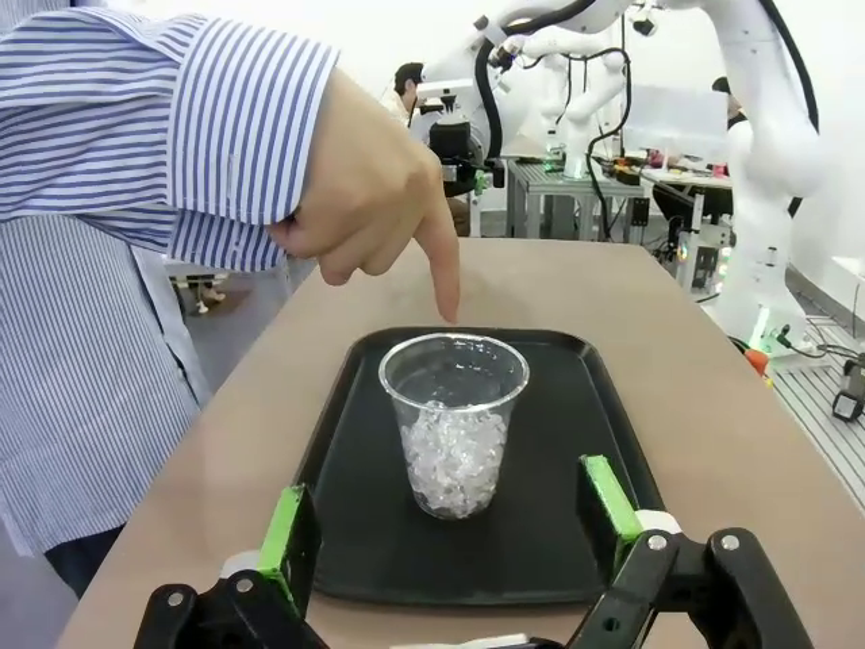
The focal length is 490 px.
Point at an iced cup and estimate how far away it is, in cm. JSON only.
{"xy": [454, 426], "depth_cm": 28.4}
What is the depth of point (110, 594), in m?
0.247
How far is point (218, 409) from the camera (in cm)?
43.7
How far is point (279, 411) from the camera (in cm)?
43.9
